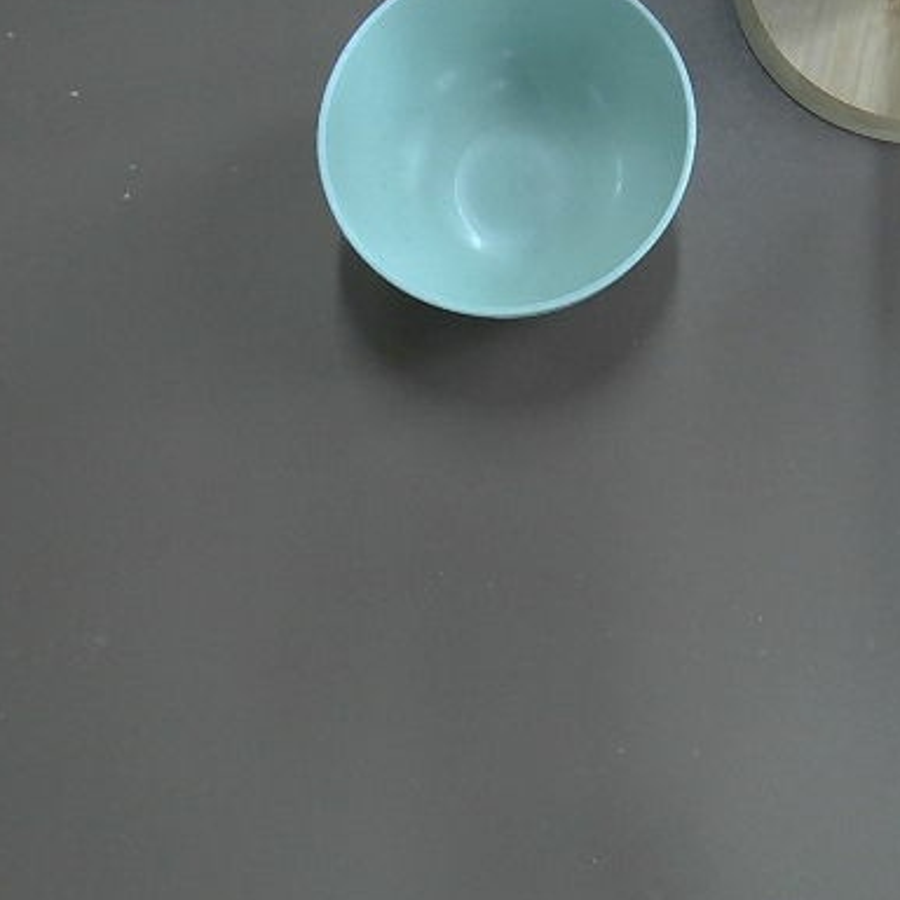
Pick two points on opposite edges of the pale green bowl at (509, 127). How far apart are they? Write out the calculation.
Real size ~ 13.4 cm
Edges: (317, 135), (694, 135)
Size in the image = 694 - 317 = 377 px
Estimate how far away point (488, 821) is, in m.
0.400
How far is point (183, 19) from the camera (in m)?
0.461
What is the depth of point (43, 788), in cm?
41.4
